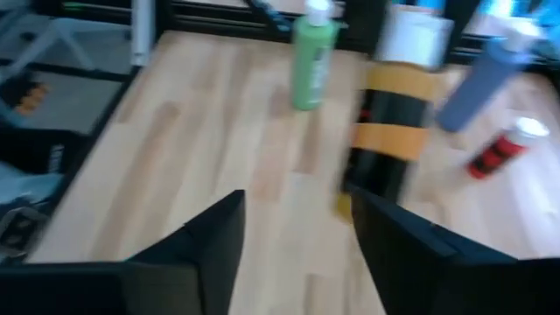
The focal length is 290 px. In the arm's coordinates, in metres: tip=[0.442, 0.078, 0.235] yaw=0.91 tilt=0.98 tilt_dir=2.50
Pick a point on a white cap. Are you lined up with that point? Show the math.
White cap: pixel (523, 33)
Going straight down, the gripper lands at: (294, 301)
Error right in the image ≈ 0.258 m
Error up in the image ≈ 0.243 m
Image right, in the arm's axes = (cos(yaw), sin(yaw)) = (cos(0.91), sin(0.91)) = (0.614, 0.790)
Image up, in the arm's axes = (-sin(yaw), cos(yaw)) = (-0.790, 0.614)
Move = error right × image right + error up × image up = 0.258 × (0.614, 0.790) + 0.243 × (-0.790, 0.614) = (-0.034, 0.353) m
Goal = tip + move = (0.442, 0.078) + (-0.034, 0.353) = (0.408, 0.431) m
Length of the move = √((-0.034)² + 0.353²) = 0.355 m
Lined up (within 0.02 m)? 0.355 ≥ 0.02, so no
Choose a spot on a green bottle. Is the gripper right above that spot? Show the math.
Green bottle: pixel (316, 29)
Going straight down, the gripper lands at: (294, 301)
Error right in the image ≈ 0.032 m
Error up in the image ≈ 0.278 m
Image right, in the arm's axes = (cos(yaw), sin(yaw)) = (cos(0.91), sin(0.91)) = (0.614, 0.790)
Image up, in the arm's axes = (-sin(yaw), cos(yaw)) = (-0.790, 0.614)
Move = error right × image right + error up × image up = 0.032 × (0.614, 0.790) + 0.278 × (-0.790, 0.614) = (-0.200, 0.196) m
Goal = tip + move = (0.442, 0.078) + (-0.200, 0.196) = (0.242, 0.274) m
Length of the move = √((-0.200)² + 0.196²) = 0.280 m
Lined up (within 0.02 m)? 0.280 ≥ 0.02, so no
